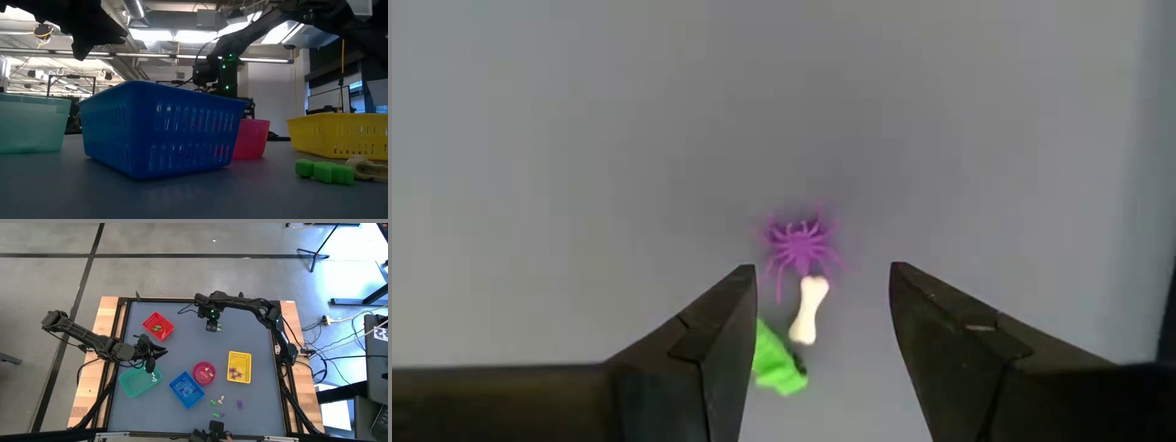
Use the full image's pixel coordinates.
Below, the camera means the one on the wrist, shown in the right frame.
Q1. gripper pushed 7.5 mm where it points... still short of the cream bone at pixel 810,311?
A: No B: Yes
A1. B

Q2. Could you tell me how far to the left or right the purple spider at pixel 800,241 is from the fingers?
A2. 5 mm to the left

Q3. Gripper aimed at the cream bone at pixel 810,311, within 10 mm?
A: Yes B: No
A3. B

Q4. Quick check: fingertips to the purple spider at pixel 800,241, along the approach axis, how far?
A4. 20 mm

